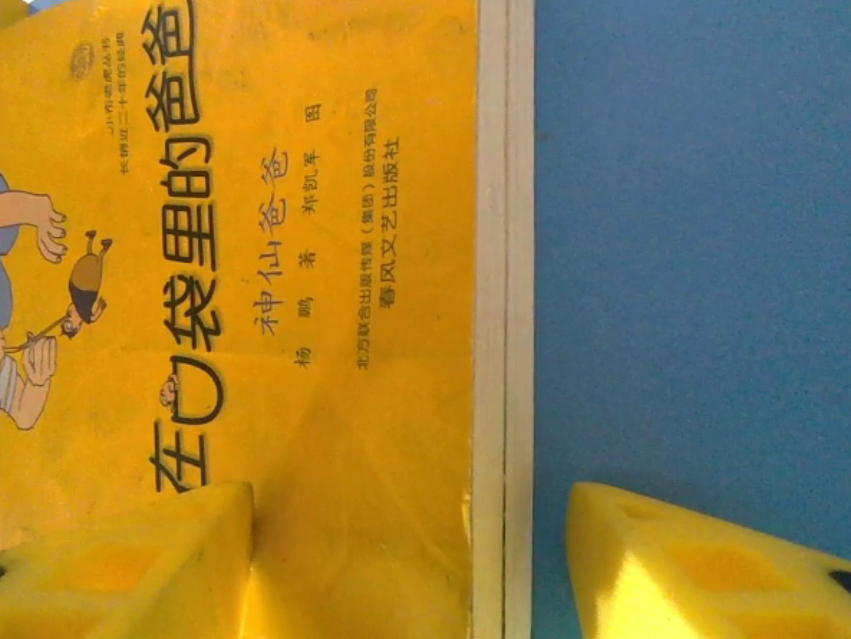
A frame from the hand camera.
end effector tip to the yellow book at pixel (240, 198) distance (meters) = 0.064
